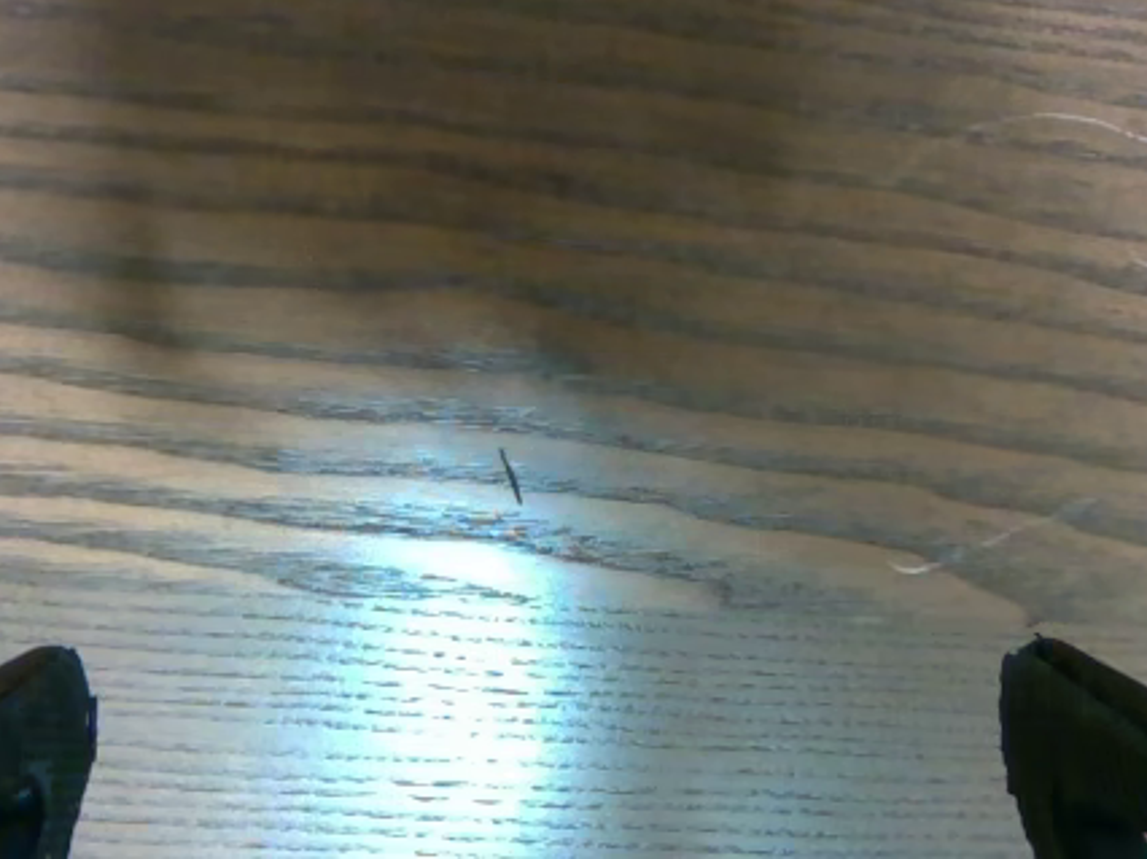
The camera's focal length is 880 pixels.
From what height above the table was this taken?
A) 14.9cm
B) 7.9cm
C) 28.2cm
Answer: A
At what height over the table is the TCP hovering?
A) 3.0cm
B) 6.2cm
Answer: B
